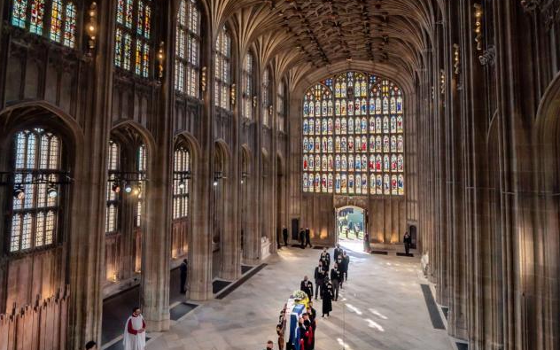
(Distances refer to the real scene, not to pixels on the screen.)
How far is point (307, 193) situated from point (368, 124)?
7953 mm

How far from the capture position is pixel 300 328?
11.0m

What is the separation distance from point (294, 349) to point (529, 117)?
27.0 feet

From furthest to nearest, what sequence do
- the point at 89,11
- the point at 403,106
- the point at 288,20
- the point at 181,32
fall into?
the point at 403,106, the point at 288,20, the point at 181,32, the point at 89,11

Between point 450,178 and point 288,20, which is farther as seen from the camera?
point 288,20

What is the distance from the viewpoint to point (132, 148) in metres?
17.9

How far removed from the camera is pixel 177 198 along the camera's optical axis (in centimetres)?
2279

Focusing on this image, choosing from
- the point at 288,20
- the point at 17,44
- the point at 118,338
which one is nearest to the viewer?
the point at 17,44

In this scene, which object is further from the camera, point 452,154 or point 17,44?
point 452,154

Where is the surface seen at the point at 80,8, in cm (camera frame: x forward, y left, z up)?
(1097, 583, 489)

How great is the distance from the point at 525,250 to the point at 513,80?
3481mm

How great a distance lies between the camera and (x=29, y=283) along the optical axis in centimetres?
1397

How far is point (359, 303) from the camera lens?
57.9ft

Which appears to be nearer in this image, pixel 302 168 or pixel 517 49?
pixel 517 49

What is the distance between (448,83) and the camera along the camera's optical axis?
15180 millimetres

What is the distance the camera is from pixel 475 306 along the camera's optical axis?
1099cm

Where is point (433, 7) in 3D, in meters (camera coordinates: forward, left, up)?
(18.31, -7.72, 8.41)

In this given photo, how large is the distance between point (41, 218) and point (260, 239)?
13910 millimetres

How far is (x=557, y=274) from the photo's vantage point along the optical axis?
748 centimetres

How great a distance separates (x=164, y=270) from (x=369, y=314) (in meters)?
8.43

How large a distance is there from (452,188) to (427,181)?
10.9 meters

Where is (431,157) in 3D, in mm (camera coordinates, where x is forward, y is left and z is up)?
(22160, -8890, 1091)

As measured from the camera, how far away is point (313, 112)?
112ft
